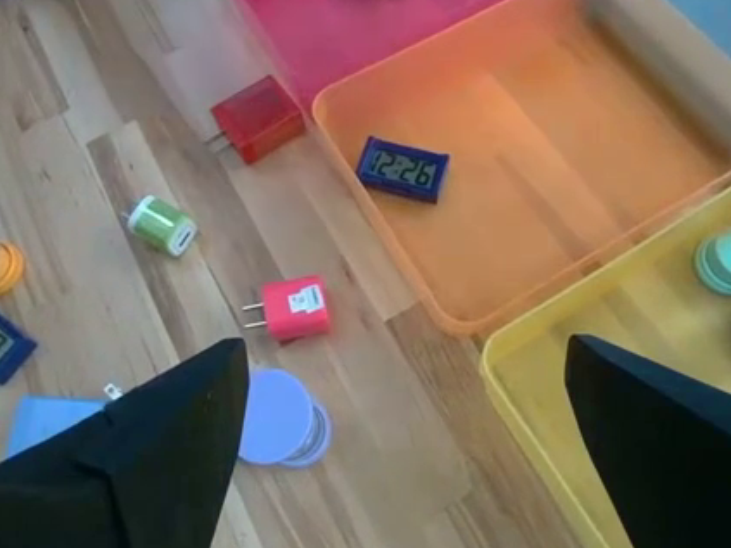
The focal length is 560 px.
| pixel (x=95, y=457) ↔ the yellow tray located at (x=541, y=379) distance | 33.5 cm |
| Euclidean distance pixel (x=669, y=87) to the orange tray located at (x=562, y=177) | 10.9 cm |
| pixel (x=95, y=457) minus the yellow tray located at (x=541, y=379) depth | -29.9 cm |
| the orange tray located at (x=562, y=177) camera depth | 40.9 cm |
